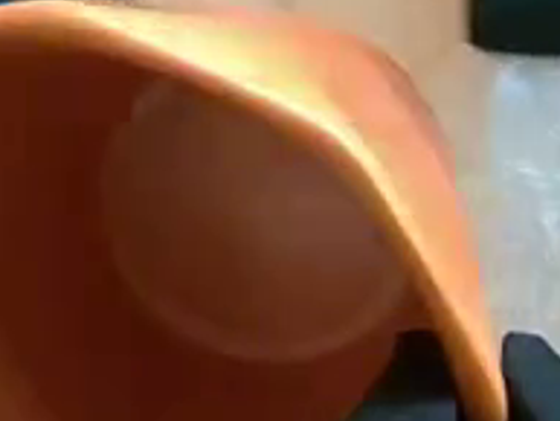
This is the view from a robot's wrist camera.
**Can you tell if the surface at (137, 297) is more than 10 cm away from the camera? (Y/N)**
Y

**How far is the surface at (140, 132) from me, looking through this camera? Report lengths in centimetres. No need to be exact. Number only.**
16

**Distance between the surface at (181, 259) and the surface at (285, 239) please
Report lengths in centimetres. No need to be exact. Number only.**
2

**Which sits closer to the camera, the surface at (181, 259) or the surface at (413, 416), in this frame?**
surface at (413, 416)

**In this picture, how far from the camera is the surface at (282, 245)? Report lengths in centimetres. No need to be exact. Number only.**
16

